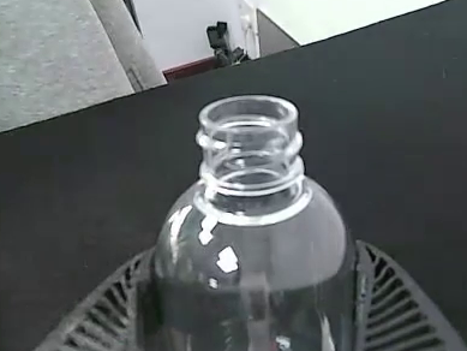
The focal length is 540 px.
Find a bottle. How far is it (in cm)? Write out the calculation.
Location: (255, 275)
Edges: (155, 279), (354, 279)
Size in the image = 354 - 155 = 199 px
Physical size ~ 4.3 cm
Depth = focal length * physical size / size in the image = 540 * 4.3 / 199 = 11.7 cm
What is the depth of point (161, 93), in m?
0.453
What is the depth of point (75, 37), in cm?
45.9
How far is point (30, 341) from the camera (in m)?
0.289
